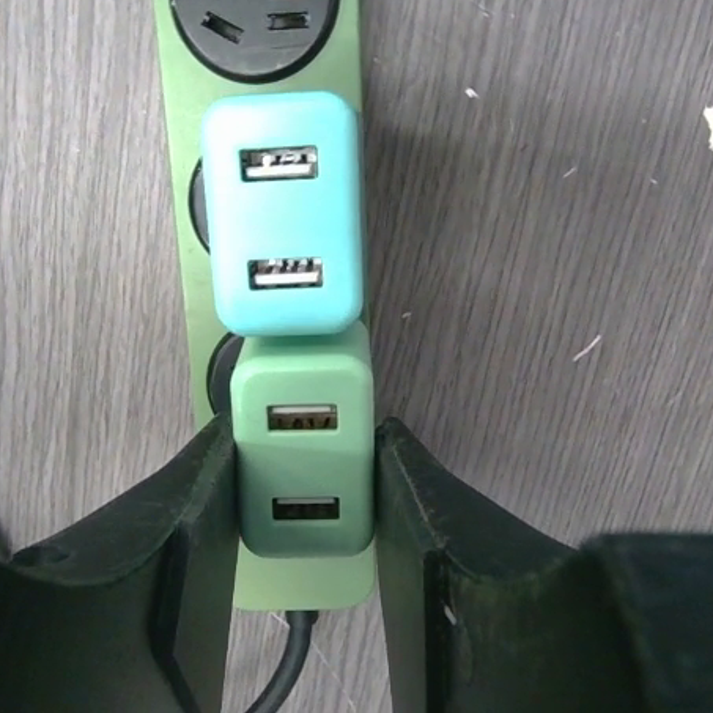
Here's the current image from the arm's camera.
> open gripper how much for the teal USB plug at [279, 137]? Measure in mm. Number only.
25
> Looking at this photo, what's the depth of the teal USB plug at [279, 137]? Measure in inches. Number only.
4.2
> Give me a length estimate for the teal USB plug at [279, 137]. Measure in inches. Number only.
1.5
